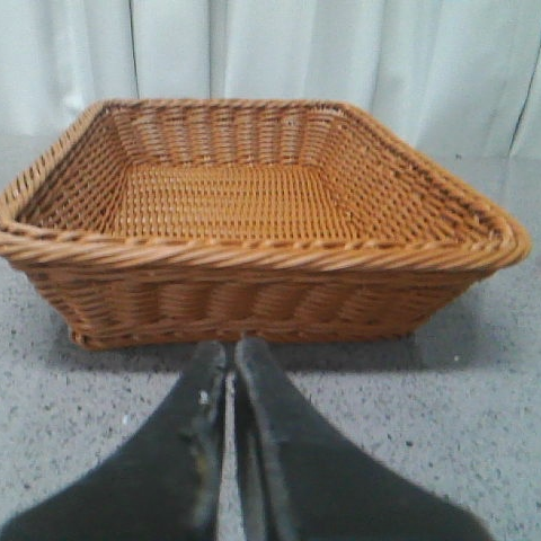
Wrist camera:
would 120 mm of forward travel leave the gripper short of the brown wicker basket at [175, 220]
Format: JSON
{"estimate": true}
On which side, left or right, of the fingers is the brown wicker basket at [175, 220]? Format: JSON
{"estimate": "left"}
